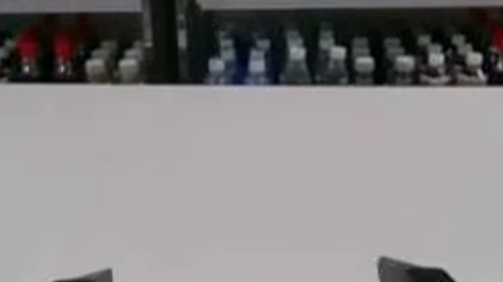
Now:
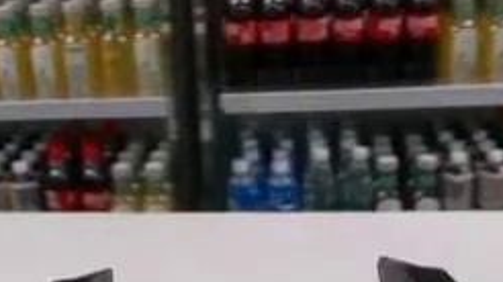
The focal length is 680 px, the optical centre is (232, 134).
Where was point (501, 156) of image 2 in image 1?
[478, 59]
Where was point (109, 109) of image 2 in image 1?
[82, 3]
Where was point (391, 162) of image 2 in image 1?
[368, 63]
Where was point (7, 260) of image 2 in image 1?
out of view
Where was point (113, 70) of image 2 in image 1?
out of view
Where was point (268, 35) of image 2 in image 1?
out of view
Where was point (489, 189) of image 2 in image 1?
hidden
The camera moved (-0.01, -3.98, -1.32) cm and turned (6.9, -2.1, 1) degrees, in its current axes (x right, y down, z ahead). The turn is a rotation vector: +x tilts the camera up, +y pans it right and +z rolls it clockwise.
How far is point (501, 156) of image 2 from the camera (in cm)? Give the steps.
Match in image 1: (478, 59)
Lens distortion: small
With the camera's turn undone = (478, 59) rotated by (-6.9, 2.1, -1) degrees = (504, 136)
Disparity in y = 136 − 156 = -20 px
Pixels from centre = 136 − 134 = 2 px
Depth = (focal length × move down − pixels from centre × move ahead) / disparity = (680 × (-3.98) − 2 × (-1.32)) / (-20) = (-2706.4 − (-2.64)) / (-20) = -2703.76 / (-20) = 135.2 cm
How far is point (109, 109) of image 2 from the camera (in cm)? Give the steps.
Match in image 1: (82, 3)
Lens distortion: small
With the camera's turn undone = (82, 3) rotated by (-6.9, 2.1, -1) degrees = (109, 89)
Disparity in y = 89 − 109 = -20 px
Pixels from centre = 89 − 134 = -45 px
Depth = (focal length × move down − pixels from centre × move ahead) / disparity = (680 × (-3.98) − (-45) × (-1.32)) / (-20) = (-2706.4 − 59.4) / (-20) = -2765.8 / (-20) = 138.3 cm
